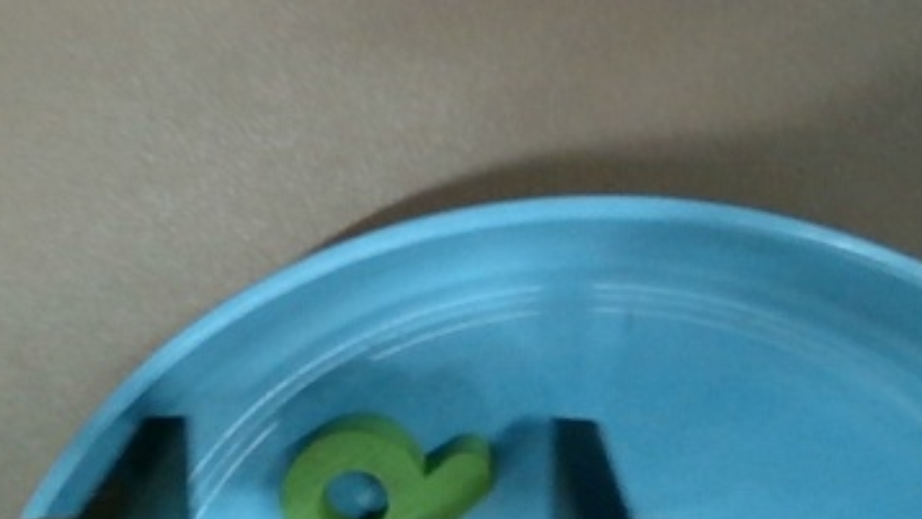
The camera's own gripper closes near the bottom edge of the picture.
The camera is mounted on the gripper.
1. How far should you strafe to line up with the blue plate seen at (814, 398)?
71 millimeters right
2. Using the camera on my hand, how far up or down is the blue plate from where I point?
20 millimeters up
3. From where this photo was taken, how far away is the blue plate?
About 156 millimeters
